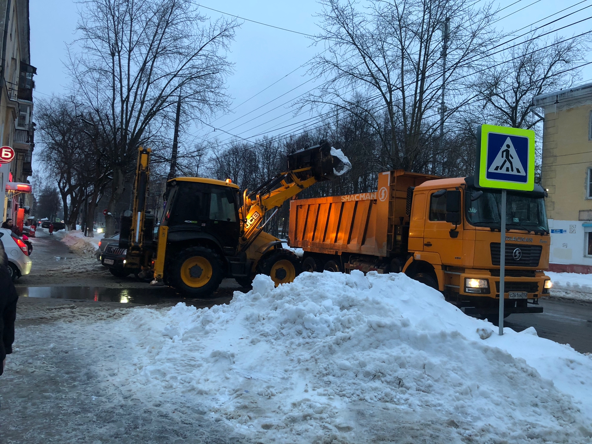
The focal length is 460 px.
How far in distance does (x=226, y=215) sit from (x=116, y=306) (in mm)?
3655

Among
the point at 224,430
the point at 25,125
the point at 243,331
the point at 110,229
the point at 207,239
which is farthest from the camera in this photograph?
the point at 25,125

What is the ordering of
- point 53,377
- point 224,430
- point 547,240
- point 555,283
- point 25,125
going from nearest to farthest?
point 224,430, point 53,377, point 547,240, point 555,283, point 25,125

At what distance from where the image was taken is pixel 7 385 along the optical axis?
455cm

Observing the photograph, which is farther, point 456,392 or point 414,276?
point 414,276

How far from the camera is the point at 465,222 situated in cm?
848

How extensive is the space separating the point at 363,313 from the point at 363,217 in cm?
588

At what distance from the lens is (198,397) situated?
4.39 metres

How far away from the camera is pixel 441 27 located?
1803cm

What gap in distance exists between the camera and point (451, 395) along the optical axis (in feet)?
14.4

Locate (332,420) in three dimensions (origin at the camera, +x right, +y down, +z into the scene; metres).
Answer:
(0.31, 1.71, 3.96)

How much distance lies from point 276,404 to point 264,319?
1.94 meters

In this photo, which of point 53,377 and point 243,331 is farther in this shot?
point 243,331

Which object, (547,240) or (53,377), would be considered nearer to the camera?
(53,377)

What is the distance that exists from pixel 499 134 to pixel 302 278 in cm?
346

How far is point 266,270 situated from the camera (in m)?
11.9

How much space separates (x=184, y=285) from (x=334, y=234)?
424 cm

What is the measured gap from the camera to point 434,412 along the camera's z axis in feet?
13.8

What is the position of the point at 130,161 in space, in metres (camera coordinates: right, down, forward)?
(-8.73, -3.17, 24.17)

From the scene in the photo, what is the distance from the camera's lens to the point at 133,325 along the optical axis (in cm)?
687

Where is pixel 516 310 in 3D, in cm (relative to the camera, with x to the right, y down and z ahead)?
(417, 168, 867)

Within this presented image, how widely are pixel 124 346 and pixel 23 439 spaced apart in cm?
238

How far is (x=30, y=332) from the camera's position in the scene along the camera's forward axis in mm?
6574
